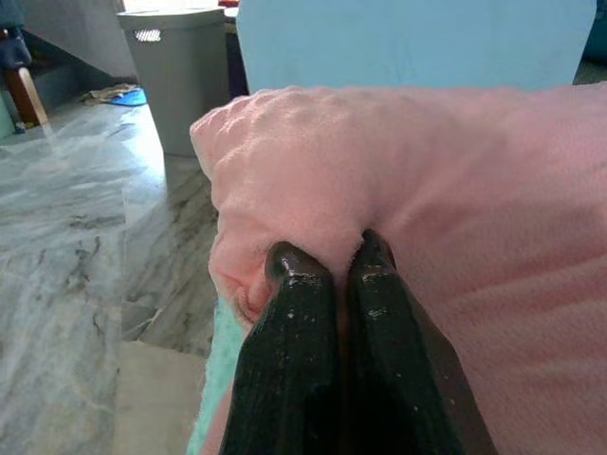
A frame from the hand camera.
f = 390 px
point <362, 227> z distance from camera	9.5 centimeters
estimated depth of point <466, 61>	42.1 centimeters
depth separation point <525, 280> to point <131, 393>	64.3 centimeters
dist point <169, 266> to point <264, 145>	102.3 centimeters
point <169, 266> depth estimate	106.2 centimeters
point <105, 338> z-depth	86.0 centimeters
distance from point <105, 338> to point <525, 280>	94.5 centimeters
